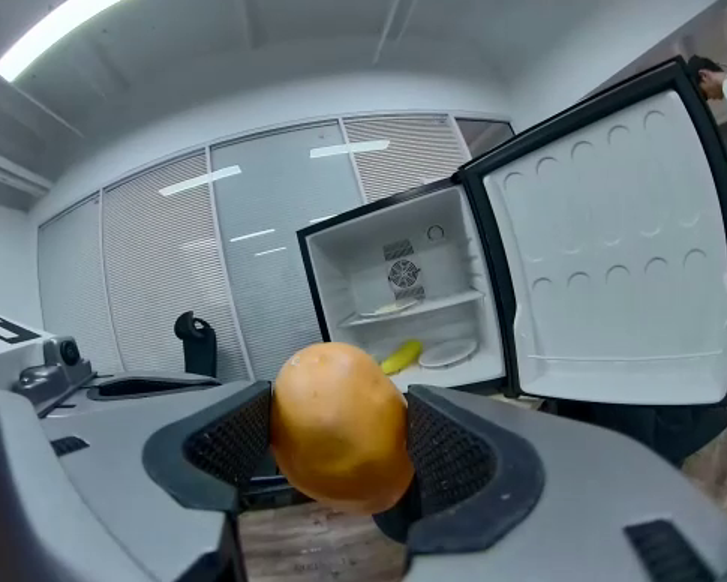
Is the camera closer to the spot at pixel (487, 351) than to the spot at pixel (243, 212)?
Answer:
yes
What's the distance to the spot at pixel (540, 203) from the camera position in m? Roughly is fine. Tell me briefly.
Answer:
0.3 m, roughly.
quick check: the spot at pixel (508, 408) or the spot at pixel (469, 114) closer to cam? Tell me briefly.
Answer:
The closer one is the spot at pixel (508, 408).
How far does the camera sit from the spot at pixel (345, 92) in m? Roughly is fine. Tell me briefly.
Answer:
About 1.6 m from the camera.
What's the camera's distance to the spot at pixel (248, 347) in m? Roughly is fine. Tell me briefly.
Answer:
Around 1.4 m.
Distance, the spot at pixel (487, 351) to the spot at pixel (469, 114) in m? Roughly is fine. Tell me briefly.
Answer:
2.5 m or so.
